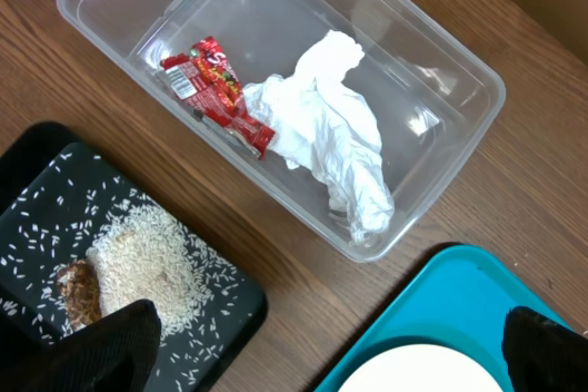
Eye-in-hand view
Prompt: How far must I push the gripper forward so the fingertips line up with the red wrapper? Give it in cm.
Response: 28.8 centimetres.

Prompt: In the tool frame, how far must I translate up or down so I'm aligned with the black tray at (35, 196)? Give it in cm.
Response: Down by 8.3 centimetres.

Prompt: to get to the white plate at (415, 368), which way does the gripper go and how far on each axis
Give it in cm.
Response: Right by 8.1 centimetres; down by 24.2 centimetres; forward by 17.5 centimetres.

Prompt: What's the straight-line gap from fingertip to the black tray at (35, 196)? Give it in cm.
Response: 38.4 centimetres.

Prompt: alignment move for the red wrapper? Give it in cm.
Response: Left by 12.5 centimetres; up by 1.3 centimetres.

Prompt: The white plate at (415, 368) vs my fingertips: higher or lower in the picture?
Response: Lower.

